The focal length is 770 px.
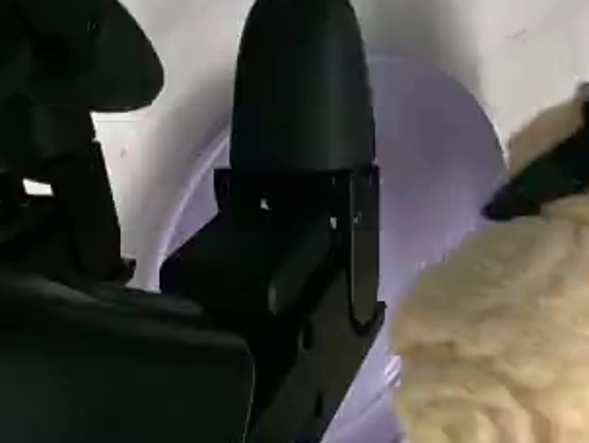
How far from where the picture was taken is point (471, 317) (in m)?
0.207

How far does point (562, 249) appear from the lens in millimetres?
215

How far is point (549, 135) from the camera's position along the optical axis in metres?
0.248

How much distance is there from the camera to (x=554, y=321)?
20.1 cm

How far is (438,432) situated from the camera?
20.9 cm

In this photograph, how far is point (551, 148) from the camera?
0.790ft
